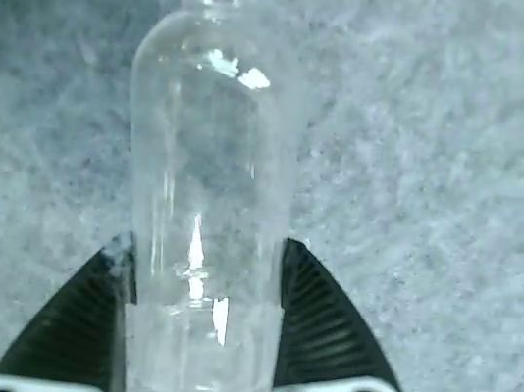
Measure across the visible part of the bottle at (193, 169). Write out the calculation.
Actual span ~ 4.7 cm
Opposite edges: (131, 169), (292, 170)
Span in pixels = sqrt((292 - 131)**2 + (170 - 169)**2) = 161 px
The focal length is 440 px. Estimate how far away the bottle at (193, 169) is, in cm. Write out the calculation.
Depth = focal length * actual span / span in pixels = 440 * 4.7 / 161 = 12.8 cm
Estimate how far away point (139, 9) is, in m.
0.12
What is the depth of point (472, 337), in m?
0.16
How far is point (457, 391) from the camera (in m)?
0.17
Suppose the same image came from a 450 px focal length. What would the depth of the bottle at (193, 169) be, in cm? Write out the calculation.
Depth = focal length * actual span / span in pixels = 450 * 4.7 / 161 = 13.1 cm
